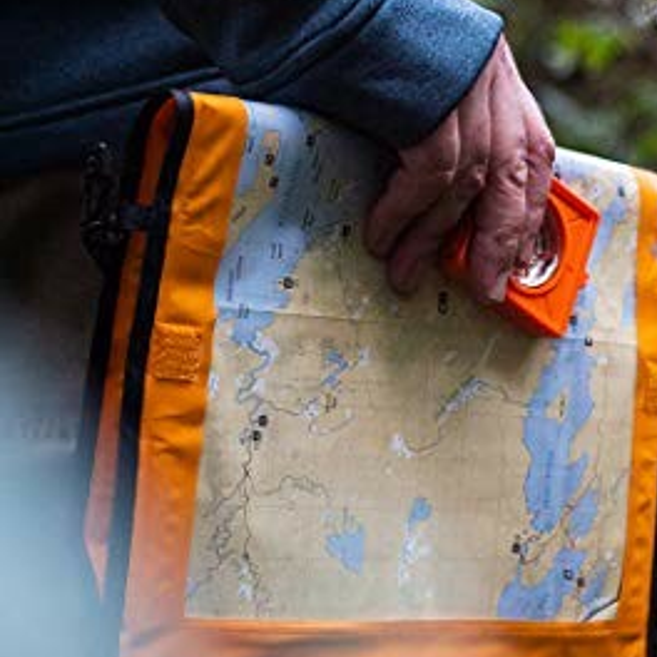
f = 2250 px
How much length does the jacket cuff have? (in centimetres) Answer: I make the jacket cuff about 9.6cm.
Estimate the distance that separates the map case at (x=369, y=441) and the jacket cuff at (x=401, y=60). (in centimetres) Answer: Roughly 20.2cm in a straight line.
